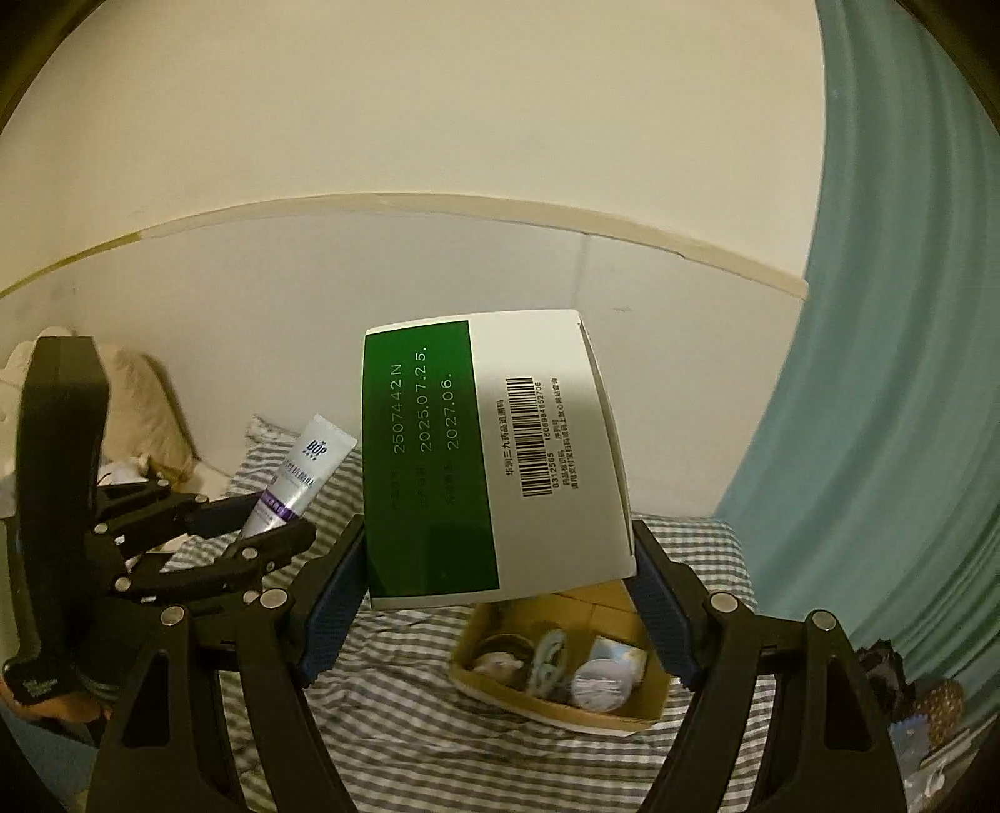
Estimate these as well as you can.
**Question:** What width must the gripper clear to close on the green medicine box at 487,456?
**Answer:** That'd be about 7.2cm.

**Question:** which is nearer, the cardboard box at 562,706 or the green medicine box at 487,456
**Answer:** I'd say the green medicine box.

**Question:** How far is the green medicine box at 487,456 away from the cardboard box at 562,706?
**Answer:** I get 30.7cm.

